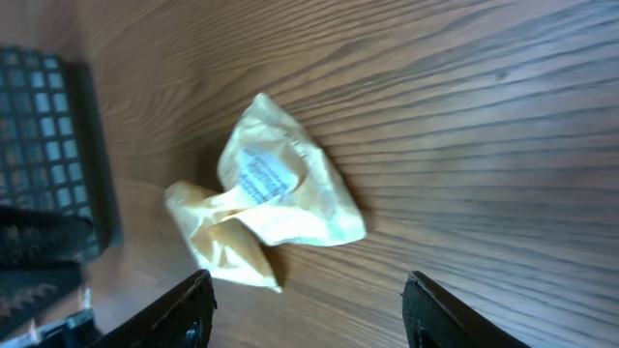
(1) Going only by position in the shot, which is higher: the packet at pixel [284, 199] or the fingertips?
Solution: the packet at pixel [284, 199]
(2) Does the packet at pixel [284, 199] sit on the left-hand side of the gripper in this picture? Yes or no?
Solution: yes
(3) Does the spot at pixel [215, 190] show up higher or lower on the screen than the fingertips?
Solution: higher
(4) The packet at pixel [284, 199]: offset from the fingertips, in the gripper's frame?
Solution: left 0.6 inches, down 1.3 inches, forward 4.5 inches
